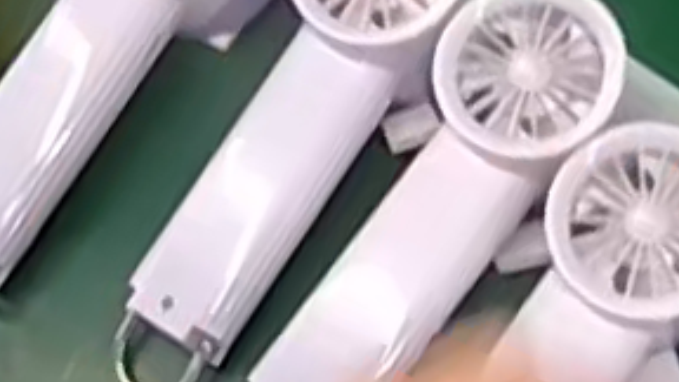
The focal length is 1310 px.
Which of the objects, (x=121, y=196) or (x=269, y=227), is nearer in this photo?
(x=269, y=227)

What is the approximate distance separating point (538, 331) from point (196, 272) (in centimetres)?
11.8

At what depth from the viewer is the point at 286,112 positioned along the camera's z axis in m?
0.464

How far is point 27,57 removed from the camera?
0.484 metres

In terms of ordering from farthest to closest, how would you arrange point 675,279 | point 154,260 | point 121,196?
point 121,196
point 154,260
point 675,279

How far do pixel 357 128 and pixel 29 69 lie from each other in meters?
0.120

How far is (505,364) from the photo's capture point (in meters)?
0.424

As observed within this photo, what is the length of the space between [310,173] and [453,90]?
2.46 inches

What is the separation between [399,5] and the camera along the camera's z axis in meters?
0.453

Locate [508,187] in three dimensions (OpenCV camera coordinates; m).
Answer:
(0.057, -0.001, 0.445)

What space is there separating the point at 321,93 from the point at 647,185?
4.71 inches

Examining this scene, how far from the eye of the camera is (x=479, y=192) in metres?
0.447

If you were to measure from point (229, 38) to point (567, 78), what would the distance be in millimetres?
142

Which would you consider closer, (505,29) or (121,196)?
(505,29)

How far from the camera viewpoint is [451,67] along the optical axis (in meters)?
0.439

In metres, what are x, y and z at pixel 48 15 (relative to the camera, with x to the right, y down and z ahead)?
(-0.104, -0.063, 0.486)

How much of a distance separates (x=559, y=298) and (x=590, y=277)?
0.020 metres

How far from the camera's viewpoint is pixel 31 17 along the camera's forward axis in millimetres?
485

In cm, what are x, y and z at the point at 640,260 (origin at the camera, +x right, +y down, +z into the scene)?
(9.4, 2.2, 40.4)

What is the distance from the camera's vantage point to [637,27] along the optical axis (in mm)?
796

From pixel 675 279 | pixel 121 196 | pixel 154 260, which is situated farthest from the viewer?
pixel 121 196

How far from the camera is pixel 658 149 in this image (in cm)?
41.2

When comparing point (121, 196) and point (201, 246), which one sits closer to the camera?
point (201, 246)
